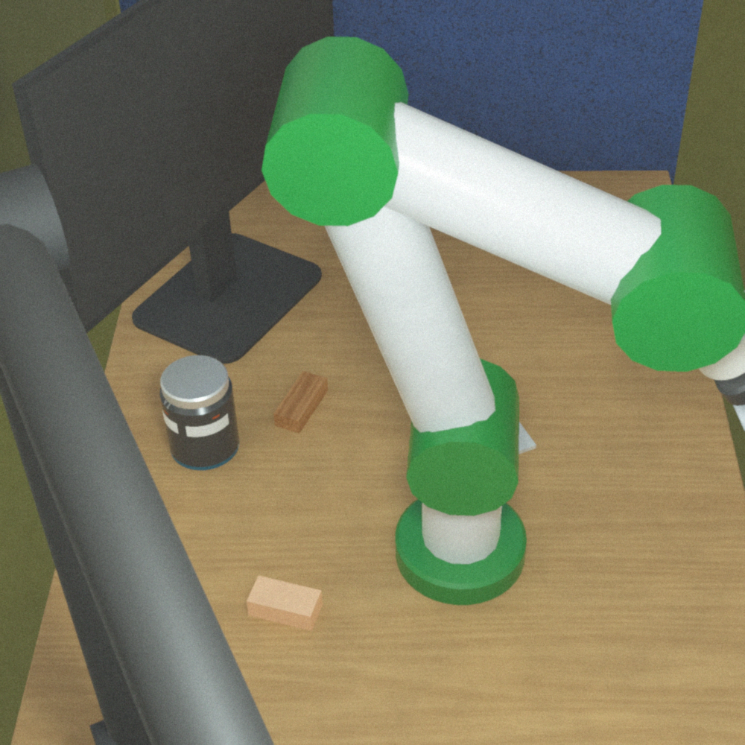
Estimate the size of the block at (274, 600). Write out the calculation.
Real span ≈ 7.3 cm
Edges: (250, 594), (319, 611)
Span in the image = √((319 - 250)² + (611 - 594)²) = 71 px
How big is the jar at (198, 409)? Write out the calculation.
Real span ≈ 13.0 cm
Edges: (191, 356), (207, 469)
Span in the image = √((207 - 191)² + (469 - 356)²) = 114 px
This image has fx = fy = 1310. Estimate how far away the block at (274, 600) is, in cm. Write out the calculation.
Distance = focal length × real span / span in the image = 1310 × 7.3 / 71 = 134.7 cm
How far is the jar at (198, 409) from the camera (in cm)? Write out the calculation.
Distance = focal length × real span / span in the image = 1310 × 13.0 / 114 = 149.4 cm
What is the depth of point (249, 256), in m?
1.766
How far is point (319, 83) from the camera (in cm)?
100.4
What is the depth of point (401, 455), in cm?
150.9
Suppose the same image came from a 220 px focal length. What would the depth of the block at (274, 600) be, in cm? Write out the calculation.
Distance = focal length × real span / span in the image = 220 × 7.3 / 71 = 22.6 cm
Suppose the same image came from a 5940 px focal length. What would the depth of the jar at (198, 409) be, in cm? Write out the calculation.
Distance = focal length × real span / span in the image = 5940 × 13.0 / 114 = 677.4 cm
